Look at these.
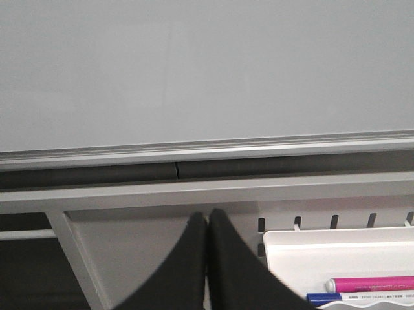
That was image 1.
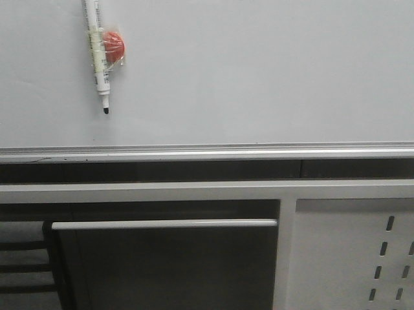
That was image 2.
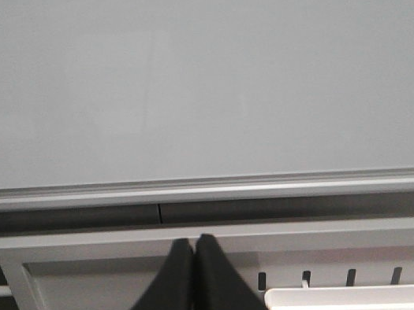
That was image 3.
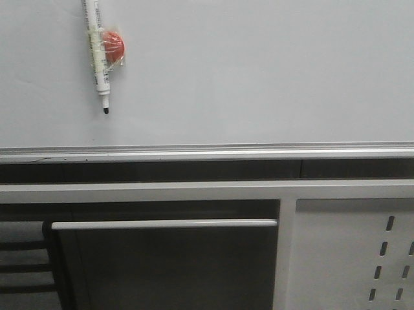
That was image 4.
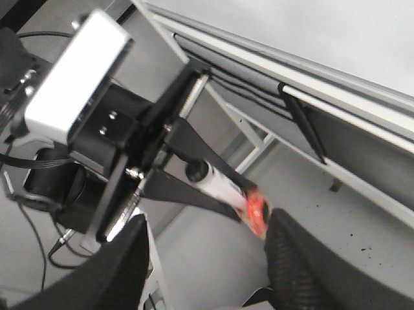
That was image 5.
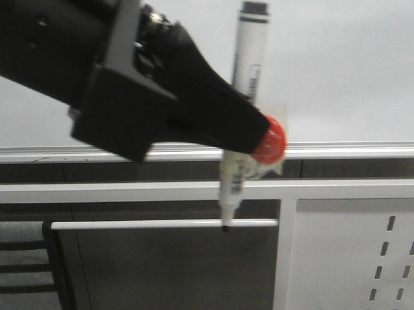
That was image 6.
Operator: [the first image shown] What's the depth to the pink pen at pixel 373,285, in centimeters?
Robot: 32.4
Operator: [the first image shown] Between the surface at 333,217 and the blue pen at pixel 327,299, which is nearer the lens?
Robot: blue pen at pixel 327,299
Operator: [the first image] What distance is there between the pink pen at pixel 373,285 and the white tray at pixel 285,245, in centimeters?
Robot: 9.3
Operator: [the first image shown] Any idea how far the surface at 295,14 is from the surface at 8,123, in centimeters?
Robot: 26.0
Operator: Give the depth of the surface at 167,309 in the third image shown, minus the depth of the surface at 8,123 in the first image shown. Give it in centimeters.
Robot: -20.9
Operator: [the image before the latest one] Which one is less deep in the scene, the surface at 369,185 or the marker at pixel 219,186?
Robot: marker at pixel 219,186
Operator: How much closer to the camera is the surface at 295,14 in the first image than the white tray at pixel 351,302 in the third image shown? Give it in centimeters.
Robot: 12.9
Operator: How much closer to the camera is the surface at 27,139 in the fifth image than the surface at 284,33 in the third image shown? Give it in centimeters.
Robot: 3.5
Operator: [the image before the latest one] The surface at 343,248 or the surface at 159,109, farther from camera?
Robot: surface at 343,248
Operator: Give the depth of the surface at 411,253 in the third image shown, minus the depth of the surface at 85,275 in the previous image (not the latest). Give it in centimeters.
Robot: 27.7
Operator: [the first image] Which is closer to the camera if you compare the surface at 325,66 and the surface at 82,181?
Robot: surface at 325,66
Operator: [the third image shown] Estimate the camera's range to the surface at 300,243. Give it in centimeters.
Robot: 33.2
